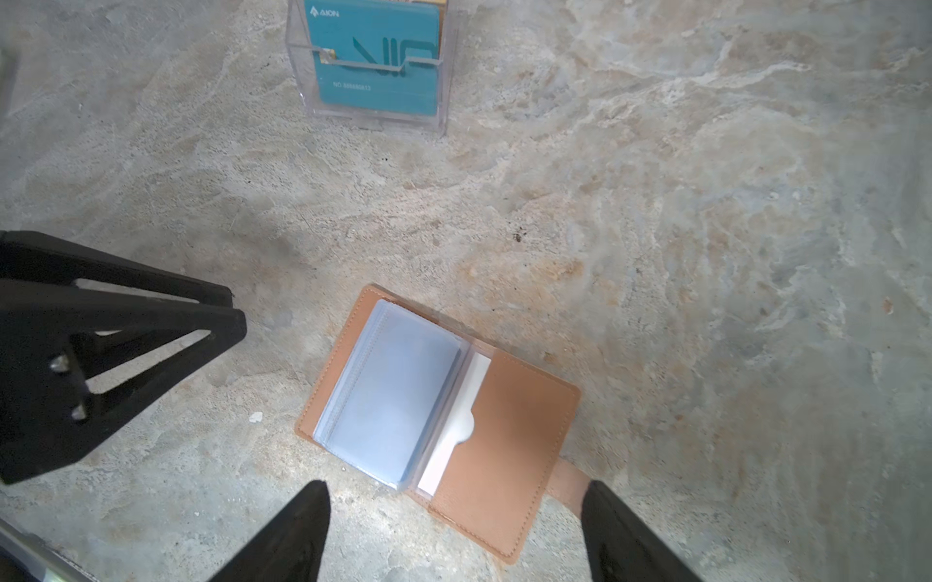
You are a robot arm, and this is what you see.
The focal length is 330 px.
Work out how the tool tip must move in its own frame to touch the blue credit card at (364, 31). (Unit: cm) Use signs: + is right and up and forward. -5.3, 14.6, 20.9
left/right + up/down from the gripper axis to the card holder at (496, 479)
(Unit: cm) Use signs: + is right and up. 3.1, -8.7
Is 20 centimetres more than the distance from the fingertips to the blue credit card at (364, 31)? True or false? False
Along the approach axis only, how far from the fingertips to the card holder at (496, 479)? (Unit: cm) 7.4
